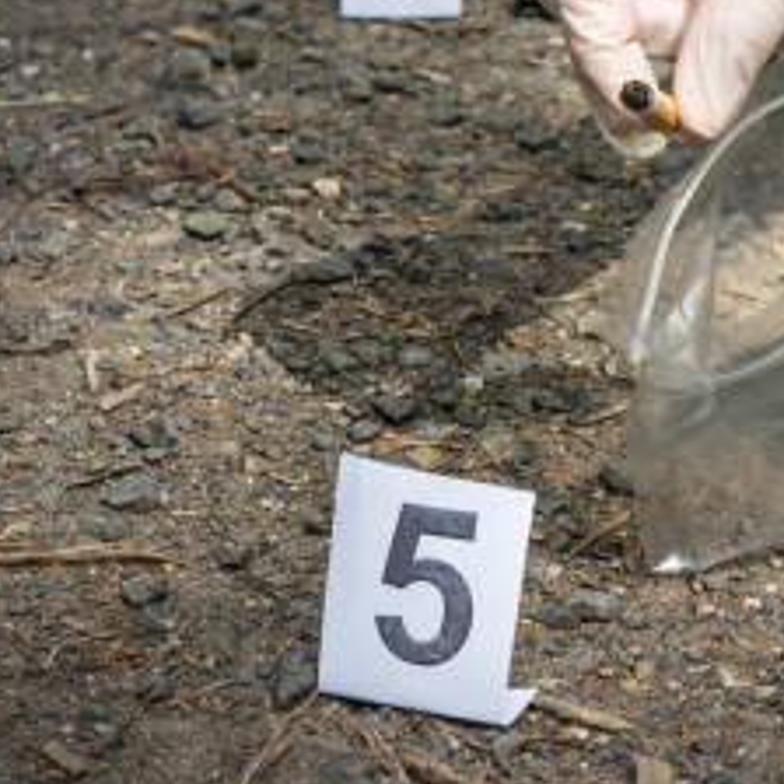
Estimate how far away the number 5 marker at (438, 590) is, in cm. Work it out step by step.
Edge pixels: (424, 471), (424, 714)
Real span parallel to the image plane ≈ 6.5 cm
Span in pixels = 714 - 471 = 243 px
Focal length ≈ 3110 px
Distance = focal length · real span / span in pixels = 3110 · 6.5 / 243 = 83.2 cm
